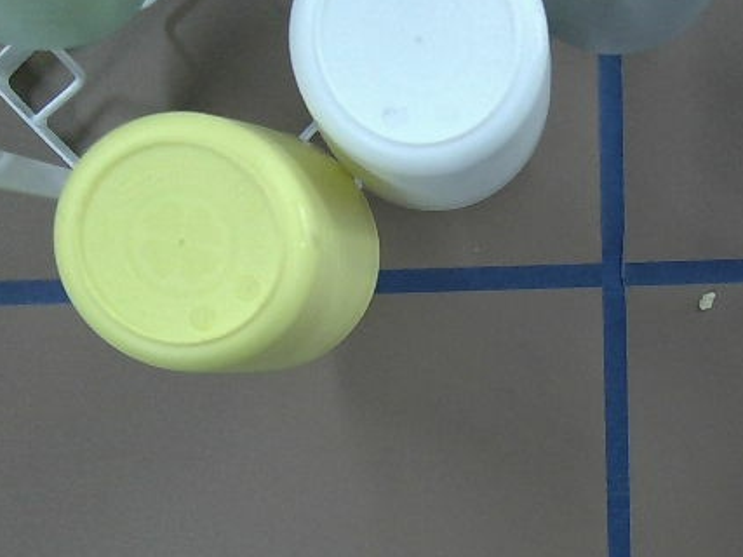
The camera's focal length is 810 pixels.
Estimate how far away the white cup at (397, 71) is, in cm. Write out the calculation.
Physical size ~ 5.7 cm
Edges: (294, 71), (548, 71)
Size in the image = 548 - 294 = 254 px
Distance from the camera = focal length * physical size / size in the image = 810 * 5.7 / 254 = 18.2 cm
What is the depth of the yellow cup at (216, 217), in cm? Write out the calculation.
Physical size ~ 5.6 cm
Edges: (216, 117), (216, 371)
Size in the image = 371 - 117 = 254 px
Distance from the camera = focal length * physical size / size in the image = 810 * 5.6 / 254 = 17.9 cm
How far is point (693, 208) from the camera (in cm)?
33.8
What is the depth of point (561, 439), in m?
0.344
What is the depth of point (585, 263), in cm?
33.8
